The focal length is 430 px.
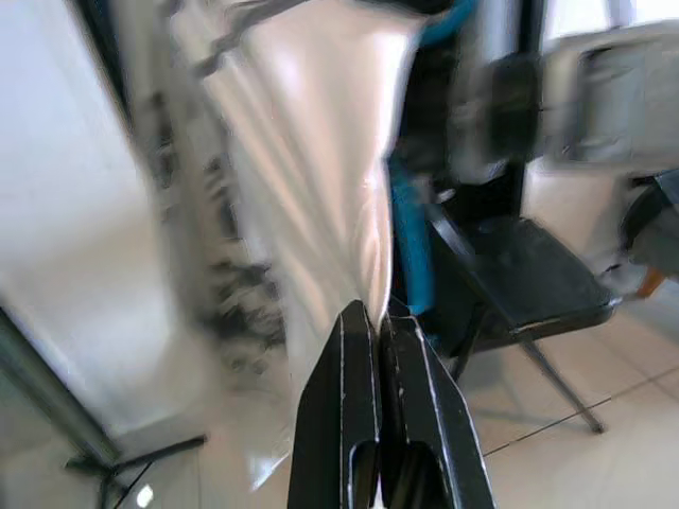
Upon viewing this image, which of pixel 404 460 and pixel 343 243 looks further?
pixel 343 243

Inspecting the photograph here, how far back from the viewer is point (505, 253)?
91.6 cm

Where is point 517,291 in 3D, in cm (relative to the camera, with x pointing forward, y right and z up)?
(85.1, 35.0, -7.9)

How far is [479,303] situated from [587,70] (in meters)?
0.669

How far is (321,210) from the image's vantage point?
0.122 meters

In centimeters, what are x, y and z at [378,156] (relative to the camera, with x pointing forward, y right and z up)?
(11.1, 1.0, 2.4)

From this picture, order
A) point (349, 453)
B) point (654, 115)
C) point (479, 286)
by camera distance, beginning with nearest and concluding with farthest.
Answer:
point (349, 453) → point (654, 115) → point (479, 286)

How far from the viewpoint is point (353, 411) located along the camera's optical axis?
0.069 meters

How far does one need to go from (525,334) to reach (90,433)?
36.18 inches

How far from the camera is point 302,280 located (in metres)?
0.131

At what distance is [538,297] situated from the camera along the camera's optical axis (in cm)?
83.7

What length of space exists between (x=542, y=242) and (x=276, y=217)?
896 millimetres

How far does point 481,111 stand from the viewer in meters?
0.191

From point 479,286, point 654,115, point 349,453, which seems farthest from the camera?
point 479,286

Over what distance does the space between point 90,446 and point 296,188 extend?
3.437ft

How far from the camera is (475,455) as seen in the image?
65 millimetres

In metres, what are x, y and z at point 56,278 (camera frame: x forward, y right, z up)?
(0.798, -0.526, -0.051)

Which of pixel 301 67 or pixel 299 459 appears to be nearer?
pixel 299 459

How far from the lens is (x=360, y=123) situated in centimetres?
11.7

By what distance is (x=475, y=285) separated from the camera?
30.27 inches

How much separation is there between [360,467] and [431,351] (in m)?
0.025

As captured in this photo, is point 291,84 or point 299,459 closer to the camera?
point 299,459
